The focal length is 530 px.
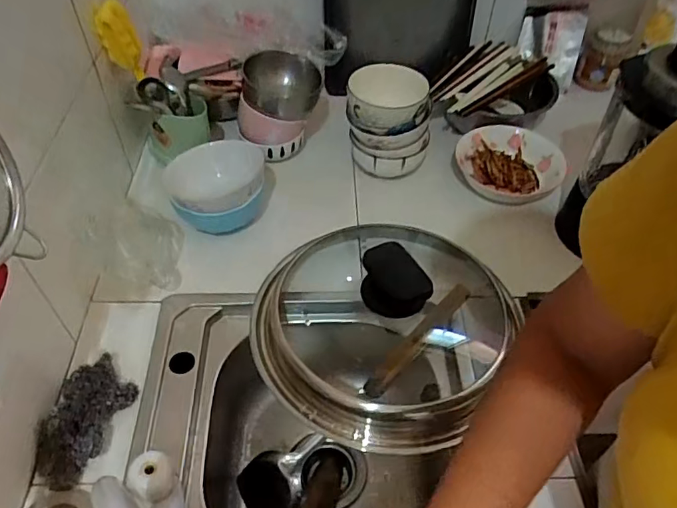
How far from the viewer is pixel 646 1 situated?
974 millimetres

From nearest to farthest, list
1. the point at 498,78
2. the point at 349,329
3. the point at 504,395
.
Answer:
the point at 504,395 < the point at 349,329 < the point at 498,78

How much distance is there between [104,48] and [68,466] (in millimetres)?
547

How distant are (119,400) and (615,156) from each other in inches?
29.35

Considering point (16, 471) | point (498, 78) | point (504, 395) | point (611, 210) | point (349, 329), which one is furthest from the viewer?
point (498, 78)

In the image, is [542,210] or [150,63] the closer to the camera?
[542,210]

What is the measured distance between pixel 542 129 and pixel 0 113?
94.7 cm

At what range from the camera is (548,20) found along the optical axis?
1031 mm

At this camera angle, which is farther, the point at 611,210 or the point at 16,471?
the point at 16,471

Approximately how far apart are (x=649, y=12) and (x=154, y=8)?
0.921 meters

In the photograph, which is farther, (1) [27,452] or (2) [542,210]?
(2) [542,210]

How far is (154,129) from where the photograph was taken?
846mm

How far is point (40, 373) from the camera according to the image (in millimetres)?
603

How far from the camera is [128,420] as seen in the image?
24.12 inches

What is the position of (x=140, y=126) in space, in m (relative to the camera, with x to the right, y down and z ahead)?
(-0.304, -0.196, 0.817)

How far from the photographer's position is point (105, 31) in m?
0.752

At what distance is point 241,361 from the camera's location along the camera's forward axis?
0.705 metres

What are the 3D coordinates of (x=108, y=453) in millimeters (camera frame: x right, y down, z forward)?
(-257, 224, 588)

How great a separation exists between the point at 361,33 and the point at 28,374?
2.702 ft

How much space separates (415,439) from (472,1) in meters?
0.773

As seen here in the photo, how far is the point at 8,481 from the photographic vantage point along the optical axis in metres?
0.552

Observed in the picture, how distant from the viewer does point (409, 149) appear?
0.821 m

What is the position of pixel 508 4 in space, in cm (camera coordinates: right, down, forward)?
(32.7, -47.7, 103.7)
